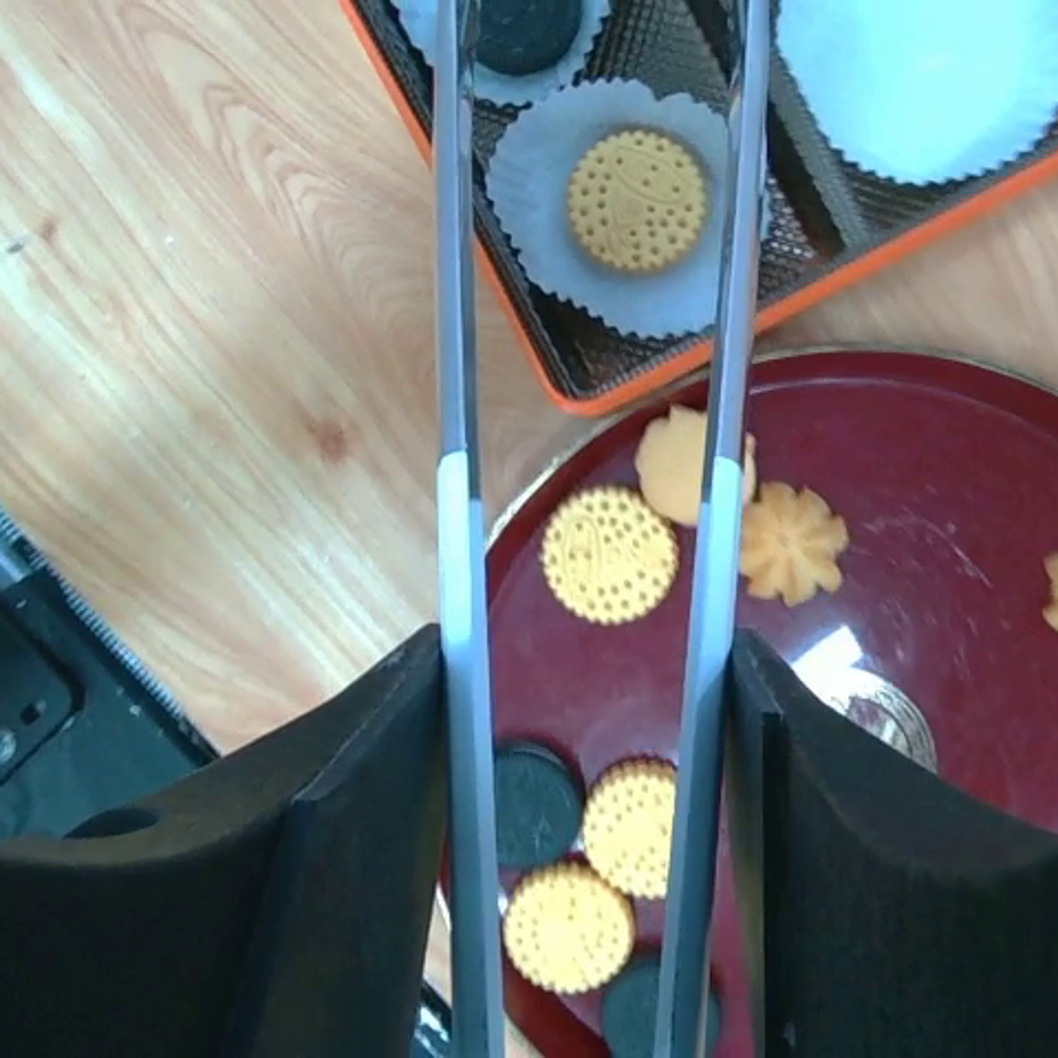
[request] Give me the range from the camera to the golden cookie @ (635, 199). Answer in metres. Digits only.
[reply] 0.32
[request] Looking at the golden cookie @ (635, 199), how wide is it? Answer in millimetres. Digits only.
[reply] 49
